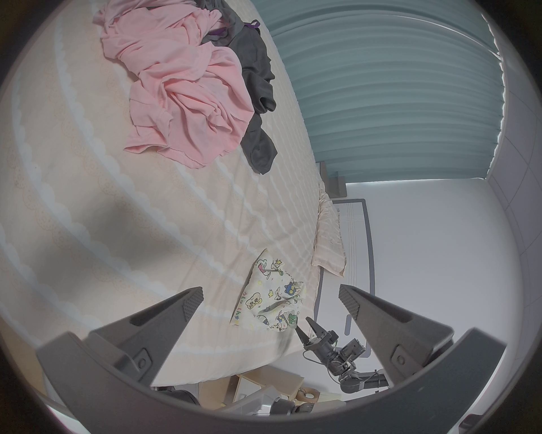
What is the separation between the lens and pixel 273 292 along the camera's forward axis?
0.36 meters

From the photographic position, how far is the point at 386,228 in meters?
1.17

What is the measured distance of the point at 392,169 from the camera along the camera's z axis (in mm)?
1359

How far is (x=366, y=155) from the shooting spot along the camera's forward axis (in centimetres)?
135.8

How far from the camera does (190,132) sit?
176 mm

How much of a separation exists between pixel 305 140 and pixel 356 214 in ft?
3.07

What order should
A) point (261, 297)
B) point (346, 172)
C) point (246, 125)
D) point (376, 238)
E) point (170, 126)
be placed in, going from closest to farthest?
point (170, 126), point (246, 125), point (261, 297), point (376, 238), point (346, 172)

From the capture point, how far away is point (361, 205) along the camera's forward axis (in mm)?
1432

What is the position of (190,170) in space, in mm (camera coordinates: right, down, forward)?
(-127, -74, 209)

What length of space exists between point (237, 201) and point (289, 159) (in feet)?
1.36

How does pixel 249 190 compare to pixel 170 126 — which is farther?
pixel 249 190

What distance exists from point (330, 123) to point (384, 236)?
3.864ft

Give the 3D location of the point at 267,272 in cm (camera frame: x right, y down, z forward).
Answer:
(-0.6, 13.2, 33.8)

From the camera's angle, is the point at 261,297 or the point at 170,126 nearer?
the point at 170,126

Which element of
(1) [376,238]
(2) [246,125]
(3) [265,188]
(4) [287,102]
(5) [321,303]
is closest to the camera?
(2) [246,125]

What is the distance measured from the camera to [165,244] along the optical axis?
0.552ft

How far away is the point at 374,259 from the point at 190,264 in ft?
4.40

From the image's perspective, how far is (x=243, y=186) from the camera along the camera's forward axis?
324 mm

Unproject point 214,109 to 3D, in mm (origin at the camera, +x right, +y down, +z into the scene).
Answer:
(-84, -160, 180)

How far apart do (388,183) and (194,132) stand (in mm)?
2019

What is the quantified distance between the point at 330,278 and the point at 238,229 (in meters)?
1.09

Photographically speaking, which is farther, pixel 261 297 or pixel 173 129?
pixel 261 297

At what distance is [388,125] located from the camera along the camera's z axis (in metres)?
1.00
